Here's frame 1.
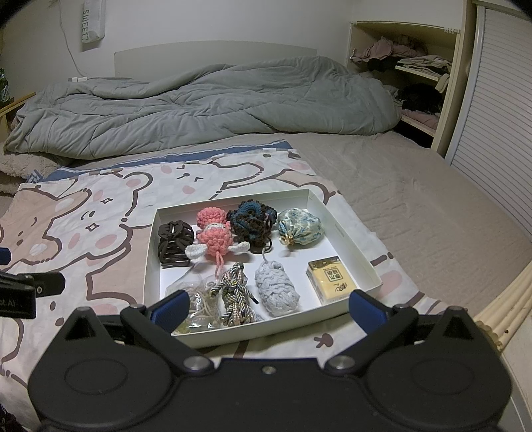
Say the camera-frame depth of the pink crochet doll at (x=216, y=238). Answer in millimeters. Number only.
385

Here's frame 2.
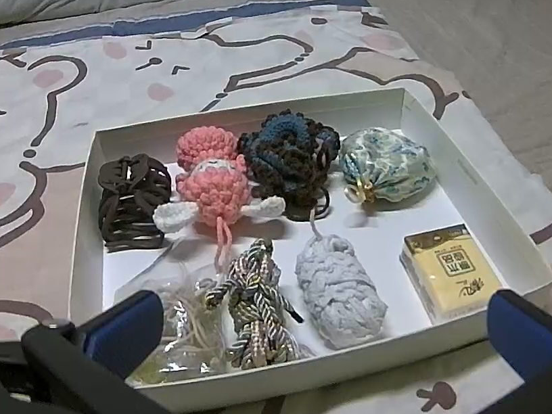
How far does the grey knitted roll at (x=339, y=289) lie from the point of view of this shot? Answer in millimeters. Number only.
319

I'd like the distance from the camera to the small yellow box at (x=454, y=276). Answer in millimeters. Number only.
347

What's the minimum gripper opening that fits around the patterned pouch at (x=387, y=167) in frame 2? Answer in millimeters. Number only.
81

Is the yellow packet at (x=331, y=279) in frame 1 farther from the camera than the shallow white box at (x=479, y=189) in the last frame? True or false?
false

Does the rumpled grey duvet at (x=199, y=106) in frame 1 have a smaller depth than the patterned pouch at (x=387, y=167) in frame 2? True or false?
false

